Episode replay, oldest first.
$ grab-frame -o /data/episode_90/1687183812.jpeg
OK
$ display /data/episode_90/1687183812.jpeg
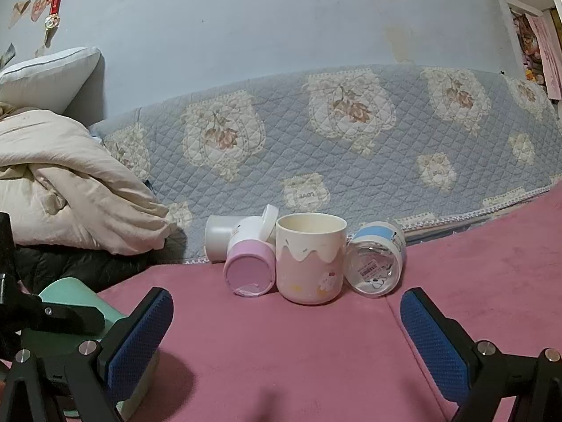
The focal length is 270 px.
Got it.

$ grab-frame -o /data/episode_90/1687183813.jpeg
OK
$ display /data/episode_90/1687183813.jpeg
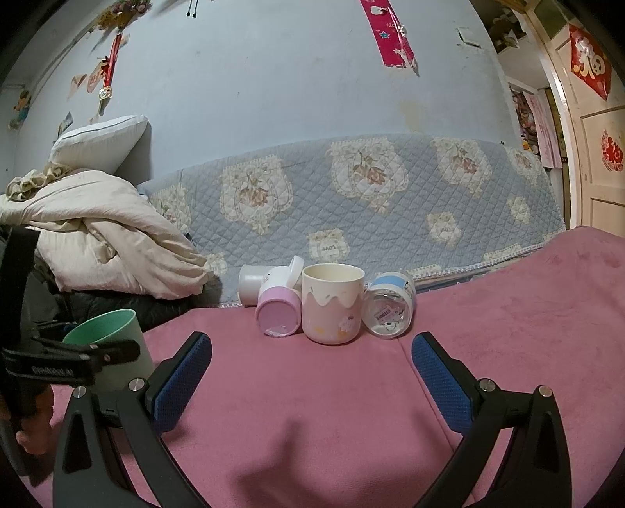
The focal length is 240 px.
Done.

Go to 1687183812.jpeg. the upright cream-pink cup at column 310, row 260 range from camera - 11.3 inches.
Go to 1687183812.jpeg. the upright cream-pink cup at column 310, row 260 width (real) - 3.0 inches.
